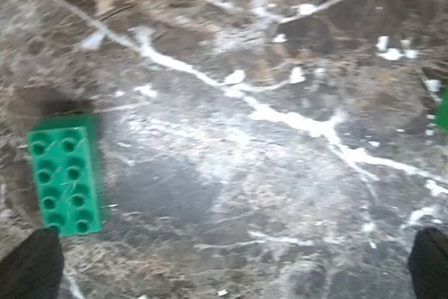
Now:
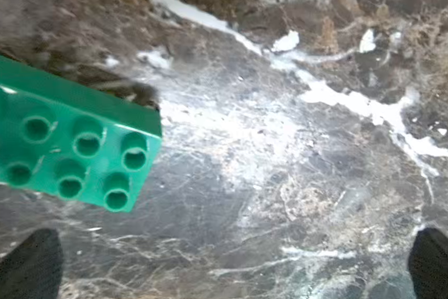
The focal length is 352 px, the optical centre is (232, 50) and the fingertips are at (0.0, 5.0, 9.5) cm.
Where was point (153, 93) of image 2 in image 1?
[146, 113]
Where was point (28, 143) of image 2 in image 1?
[64, 155]
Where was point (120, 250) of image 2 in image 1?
[130, 222]
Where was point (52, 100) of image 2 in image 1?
[79, 127]
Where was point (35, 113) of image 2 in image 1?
[68, 136]
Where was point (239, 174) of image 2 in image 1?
[210, 171]
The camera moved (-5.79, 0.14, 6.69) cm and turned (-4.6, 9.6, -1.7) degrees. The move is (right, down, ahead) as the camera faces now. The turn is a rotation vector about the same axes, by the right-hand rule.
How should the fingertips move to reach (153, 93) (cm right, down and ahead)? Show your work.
In image 1: (146, 113)
Lens distortion: small
Corrected for the turn = (146, 113) rotated by (4.6, -9.6, 1.7) degrees = (80, 83)
Shift in x = 80 − 153 = -73 px
Pixels from centre = 80 − 232 = -152 px
Depth = (focal length × move right − pixels from centre × move ahead) / shift = (352 × (-5.79) − (-152) × 6.69) / (-73) = (-2038.08 − (-1016.88)) / (-73) = -1021.2 / (-73) = 14.0 cm
Right of the camera = (x − centre x) × depth / focal length = (153 − 232) × 14.0 / 352 = -3.1 cm
Down from the camera = (y − centre y) × depth / focal length = (93 − 50) × 14.0 / 352 = 1.7 cm
Offset = (right, down, depth) − fingertips = (-3.1, 1.7, 14.0) − (0.0, 5.0, 9.5) = (-3.1, -3.3, 4.5) cm
Between the fingers? no
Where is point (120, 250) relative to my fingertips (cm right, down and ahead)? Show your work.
In image 1: (130, 222)
Lens distortion: small
Corrected for the turn = (130, 222) rotated by (4.6, -9.6, 1.7) degrees = (62, 194)
Shift in x = 62 − 120 = -58 px
Pixels from centre = 62 − 232 = -170 px
Depth = (focal length × move right − pixels from centre × move ahead) / shift = (352 × (-5.79) − (-170) × 6.69) / (-58) = (-2038.08 − (-1137.3)) / (-58) = -900.78 / (-58) = 15.5 cm
Right of the camera ≈ -4.9 cm
Down from the camera ≈ 8.3 cm
Offset = (right, down, depth) − fingertips = (-4.9, 8.3, 15.5) − (0.0, 5.0, 9.5) = (-4.9, 3.3, 6.0) cm
Between the fingers? no
